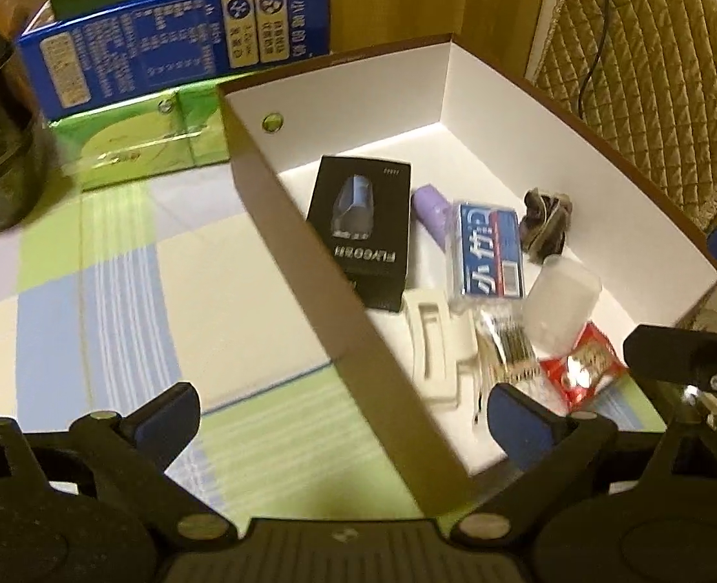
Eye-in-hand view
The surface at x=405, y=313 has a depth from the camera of 35.1 centimeters.
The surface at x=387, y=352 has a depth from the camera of 22.3 centimeters.
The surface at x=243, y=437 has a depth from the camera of 31.4 centimeters.
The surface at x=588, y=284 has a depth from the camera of 38.2 centimeters.
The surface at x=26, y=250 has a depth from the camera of 39.9 centimeters.
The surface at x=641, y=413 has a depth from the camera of 32.4 centimeters.
